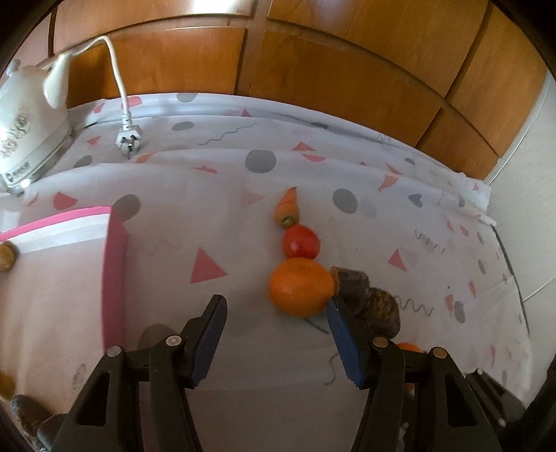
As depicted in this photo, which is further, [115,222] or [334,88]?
[334,88]

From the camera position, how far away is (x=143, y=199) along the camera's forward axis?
15.5cm

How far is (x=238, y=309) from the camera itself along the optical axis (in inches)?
5.19

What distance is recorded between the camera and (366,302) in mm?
137

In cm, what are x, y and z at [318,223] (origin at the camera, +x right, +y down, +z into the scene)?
(3.9, -1.8, 19.6)

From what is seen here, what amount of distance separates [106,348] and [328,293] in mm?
129

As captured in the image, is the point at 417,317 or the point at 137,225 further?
the point at 417,317

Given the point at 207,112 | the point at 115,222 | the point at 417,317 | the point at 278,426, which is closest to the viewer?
the point at 278,426

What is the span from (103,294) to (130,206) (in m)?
0.09

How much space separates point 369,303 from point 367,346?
0.243 ft

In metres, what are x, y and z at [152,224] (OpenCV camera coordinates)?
(-0.097, -0.014, 0.147)

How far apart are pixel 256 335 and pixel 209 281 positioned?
47 millimetres

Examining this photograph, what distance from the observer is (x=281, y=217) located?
0.17 meters

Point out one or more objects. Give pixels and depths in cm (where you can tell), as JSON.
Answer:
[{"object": "small carrot", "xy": [287, 210], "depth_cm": 17.4}, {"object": "pink-rimmed tray", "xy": [115, 264], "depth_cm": 10.6}, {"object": "red tomato", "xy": [301, 241], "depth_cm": 15.3}, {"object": "white kettle", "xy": [30, 129]}]

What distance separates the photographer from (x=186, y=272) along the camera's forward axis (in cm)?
13.5

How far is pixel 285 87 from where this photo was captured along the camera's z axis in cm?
27.2

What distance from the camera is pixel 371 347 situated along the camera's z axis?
70 millimetres

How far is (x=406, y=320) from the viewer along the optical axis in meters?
0.16
